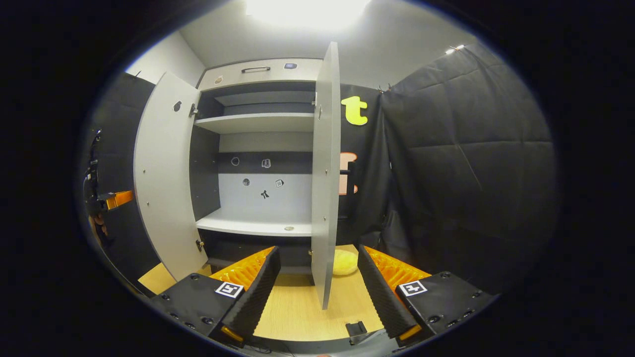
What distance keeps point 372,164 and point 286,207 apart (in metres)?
0.687

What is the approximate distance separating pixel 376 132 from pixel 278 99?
76.9cm

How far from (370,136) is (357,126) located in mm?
125

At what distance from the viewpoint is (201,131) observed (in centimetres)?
48.9

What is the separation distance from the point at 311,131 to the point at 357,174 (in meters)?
0.516

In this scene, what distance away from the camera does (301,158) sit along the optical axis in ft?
2.532

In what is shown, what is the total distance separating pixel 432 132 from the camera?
59.9 centimetres

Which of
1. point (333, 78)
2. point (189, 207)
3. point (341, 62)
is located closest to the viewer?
point (333, 78)

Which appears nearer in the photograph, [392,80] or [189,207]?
[189,207]

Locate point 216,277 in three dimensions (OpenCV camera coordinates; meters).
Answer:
(-0.071, 0.074, 0.074)

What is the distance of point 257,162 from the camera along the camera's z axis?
2.404 feet

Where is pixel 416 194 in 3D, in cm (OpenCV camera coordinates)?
(55.3, 7.5, 78.1)

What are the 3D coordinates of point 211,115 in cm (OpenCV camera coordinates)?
(-47.3, -33.2, 52.5)

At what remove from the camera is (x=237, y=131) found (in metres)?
0.639

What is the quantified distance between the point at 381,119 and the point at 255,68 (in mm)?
990

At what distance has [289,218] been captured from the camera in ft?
2.238

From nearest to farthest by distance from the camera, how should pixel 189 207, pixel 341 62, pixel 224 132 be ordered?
pixel 189 207, pixel 224 132, pixel 341 62

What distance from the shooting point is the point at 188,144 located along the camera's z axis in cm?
41.7

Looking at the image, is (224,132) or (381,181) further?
(381,181)

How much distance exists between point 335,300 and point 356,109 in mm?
1320

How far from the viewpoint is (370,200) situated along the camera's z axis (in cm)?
109.4

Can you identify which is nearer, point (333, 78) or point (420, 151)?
point (333, 78)

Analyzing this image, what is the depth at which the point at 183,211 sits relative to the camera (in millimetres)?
395
